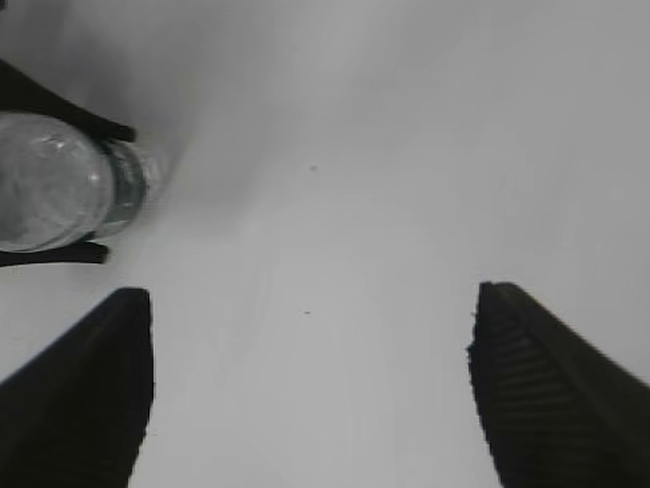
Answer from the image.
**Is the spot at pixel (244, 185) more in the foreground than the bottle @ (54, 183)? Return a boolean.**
false

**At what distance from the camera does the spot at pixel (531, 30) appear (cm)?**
34.7

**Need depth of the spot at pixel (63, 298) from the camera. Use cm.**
37.7

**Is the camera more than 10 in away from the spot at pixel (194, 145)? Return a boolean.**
true

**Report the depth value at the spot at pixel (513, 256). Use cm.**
36.1

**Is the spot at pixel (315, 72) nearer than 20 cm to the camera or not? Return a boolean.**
false

